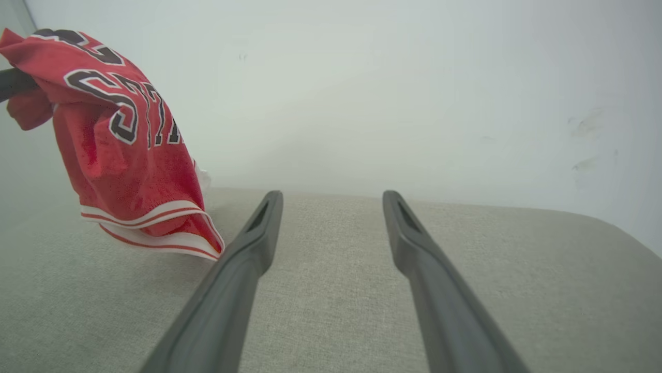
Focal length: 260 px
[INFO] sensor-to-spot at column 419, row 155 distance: 586 mm
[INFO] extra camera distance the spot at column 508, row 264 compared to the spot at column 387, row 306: 42 mm
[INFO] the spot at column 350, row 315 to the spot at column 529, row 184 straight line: 542 mm
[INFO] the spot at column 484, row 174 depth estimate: 570 mm
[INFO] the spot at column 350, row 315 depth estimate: 251 mm
